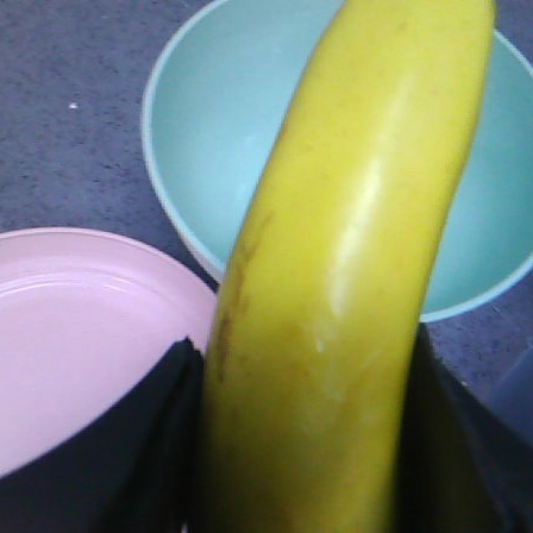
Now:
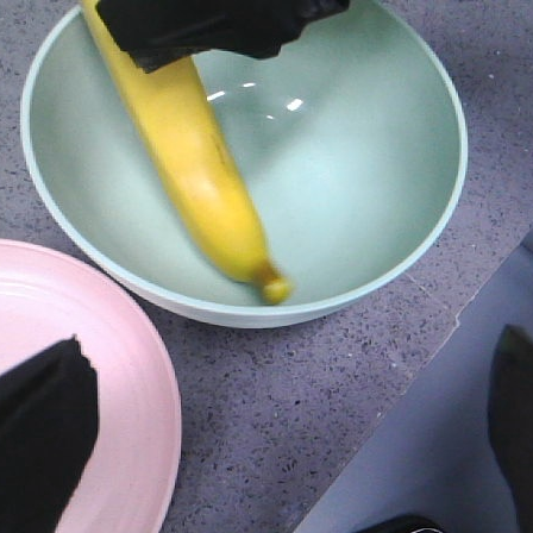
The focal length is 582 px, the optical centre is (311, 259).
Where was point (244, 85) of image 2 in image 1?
hidden
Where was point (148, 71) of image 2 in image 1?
moved
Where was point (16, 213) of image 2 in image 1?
[107, 206]
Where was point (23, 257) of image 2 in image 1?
[116, 248]
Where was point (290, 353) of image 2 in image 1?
hidden
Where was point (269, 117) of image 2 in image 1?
hidden
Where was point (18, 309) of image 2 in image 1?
[107, 298]
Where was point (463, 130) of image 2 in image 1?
out of view
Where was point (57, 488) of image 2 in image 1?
on the gripper
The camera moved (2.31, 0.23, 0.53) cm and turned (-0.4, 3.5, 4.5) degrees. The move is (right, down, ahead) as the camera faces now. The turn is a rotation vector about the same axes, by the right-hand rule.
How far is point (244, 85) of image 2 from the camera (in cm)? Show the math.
In image 1: hidden, so can't triangulate
Depth ≈ 35.1 cm
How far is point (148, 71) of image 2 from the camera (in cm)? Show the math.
In image 1: it moved, so can't triangulate
Depth ≈ 26.0 cm
